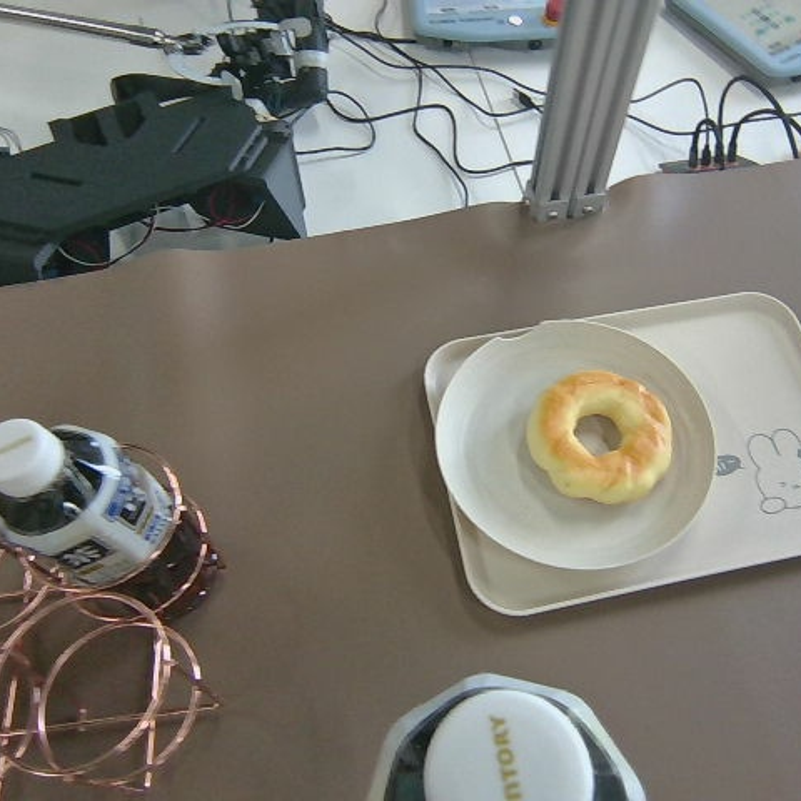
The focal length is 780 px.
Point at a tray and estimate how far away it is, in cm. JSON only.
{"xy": [786, 433], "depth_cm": 58.4}
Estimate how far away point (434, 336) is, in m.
0.620
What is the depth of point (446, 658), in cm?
49.5
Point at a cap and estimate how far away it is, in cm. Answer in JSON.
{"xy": [19, 458], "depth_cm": 32.2}
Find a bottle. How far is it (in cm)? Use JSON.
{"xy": [74, 501], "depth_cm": 34.6}
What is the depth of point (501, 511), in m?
0.540
